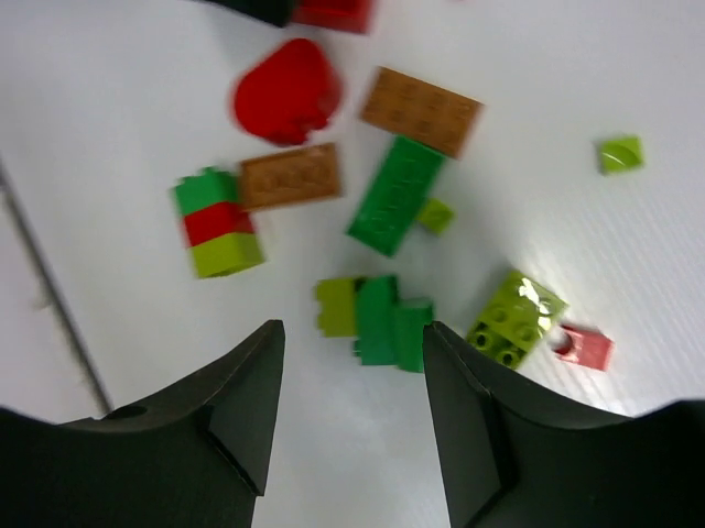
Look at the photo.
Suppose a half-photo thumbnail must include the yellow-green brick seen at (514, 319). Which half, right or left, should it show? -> Right.
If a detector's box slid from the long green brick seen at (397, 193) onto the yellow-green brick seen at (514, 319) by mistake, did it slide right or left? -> Right.
